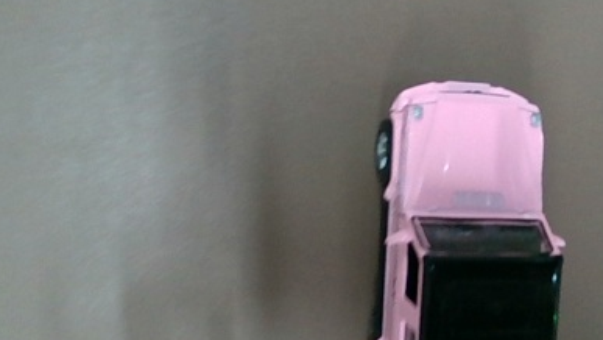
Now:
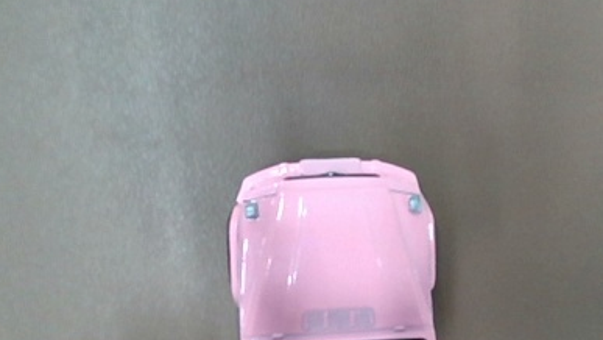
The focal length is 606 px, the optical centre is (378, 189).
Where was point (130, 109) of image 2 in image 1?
out of view
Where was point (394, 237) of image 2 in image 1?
moved
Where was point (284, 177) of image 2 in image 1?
moved
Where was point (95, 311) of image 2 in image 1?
out of view
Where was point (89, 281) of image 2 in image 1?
out of view
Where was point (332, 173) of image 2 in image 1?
moved
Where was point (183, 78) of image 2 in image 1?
out of view
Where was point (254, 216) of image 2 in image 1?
moved
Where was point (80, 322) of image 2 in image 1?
out of view
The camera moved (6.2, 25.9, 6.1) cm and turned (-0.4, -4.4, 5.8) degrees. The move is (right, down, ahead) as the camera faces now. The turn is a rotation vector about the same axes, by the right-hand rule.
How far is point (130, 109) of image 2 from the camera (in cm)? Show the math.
Same point in image 1: out of view, so can't triangulate
Depth ~ 16.3 cm
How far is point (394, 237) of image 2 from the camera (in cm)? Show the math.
Same point in image 1: it moved, so can't triangulate
Depth ~ 14.4 cm
